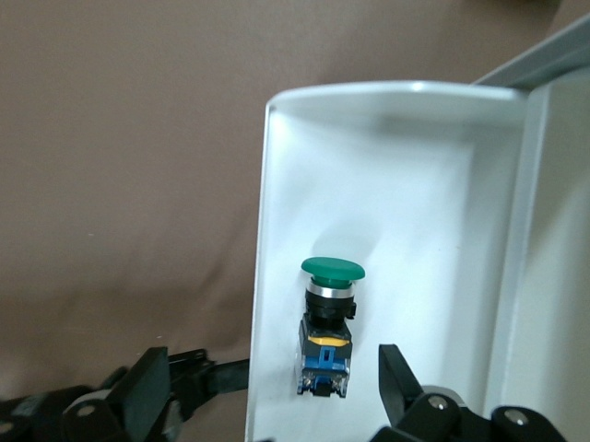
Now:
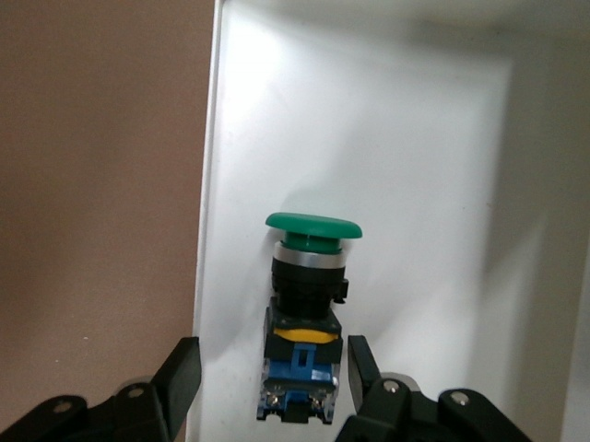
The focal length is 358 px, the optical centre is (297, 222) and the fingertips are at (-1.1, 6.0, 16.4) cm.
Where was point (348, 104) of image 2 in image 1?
[357, 178]
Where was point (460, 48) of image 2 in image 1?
[436, 136]
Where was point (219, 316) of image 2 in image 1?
[269, 324]
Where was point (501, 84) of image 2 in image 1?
[466, 162]
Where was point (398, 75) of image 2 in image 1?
[392, 157]
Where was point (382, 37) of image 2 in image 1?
[380, 131]
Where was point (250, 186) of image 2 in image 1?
[289, 236]
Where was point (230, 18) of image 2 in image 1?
[275, 122]
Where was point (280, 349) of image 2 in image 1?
[312, 350]
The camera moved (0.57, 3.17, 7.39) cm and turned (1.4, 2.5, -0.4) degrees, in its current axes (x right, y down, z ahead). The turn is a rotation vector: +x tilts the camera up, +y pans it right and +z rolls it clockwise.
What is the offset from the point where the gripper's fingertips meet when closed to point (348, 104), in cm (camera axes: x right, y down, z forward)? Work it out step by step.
Match in image 1: (357, 178)
Lens distortion: small
Without the rotation = (357, 178) rotated by (-1.4, -2.5, 0.4) degrees = (341, 187)
Disparity in y = 187 − 104 = 83 px
Pixels from centre = 187 − 222 = -35 px
Depth = (focal length × move down − pixels from centre × move ahead) / disparity = (358 × 3.17 − (-35) × 7.39) / 83 = (1134.86 − (-258.65)) / 83 = 1393.51 / 83 = 16.8 cm
Right of the camera = (x − centre x) × depth / focal length = (348 − 297) × 16.8 / 358 = 2.4 cm
Down from the camera = (y − centre y) × depth / focal length = (104 − 222) × 16.8 / 358 = -5.5 cm
Offset = (right, down, depth) − fingertips = (2.4, -5.5, 16.8) − (-1.1, 6.0, 16.4) = (3.5, -11.5, 0.4) cm
Between the fingers? no
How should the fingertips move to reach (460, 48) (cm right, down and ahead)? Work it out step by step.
Match in image 1: (436, 136)
Lens distortion: small
Without the rotation = (436, 136) rotated by (-1.4, -2.5, 0.4) degrees = (418, 147)
Disparity in y = 147 − 48 = 99 px
Pixels from centre = 147 − 222 = -75 px
Depth = (focal length × move down − pixels from centre × move ahead) / disparity = (358 × 3.17 − (-75) × 7.39) / 99 = (1134.86 − (-554.25)) / 99 = 1689.11 / 99 = 17.1 cm
Right of the camera ≈ 7.9 cm
Down from the camera ≈ -8.4 cm
Offset = (right, down, depth) − fingertips = (7.9, -8.4, 17.1) − (-1.1, 6.0, 16.4) = (9.0, -14.4, 0.7) cm
Between the fingers? no
